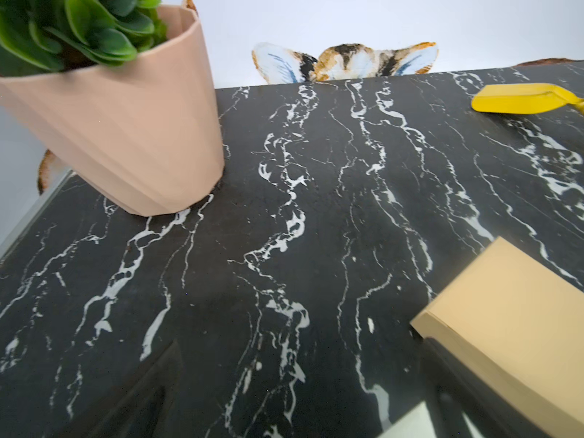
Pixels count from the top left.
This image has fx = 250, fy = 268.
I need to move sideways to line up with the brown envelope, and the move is 13.5 cm to the right.
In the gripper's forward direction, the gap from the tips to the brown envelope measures 3.5 cm.
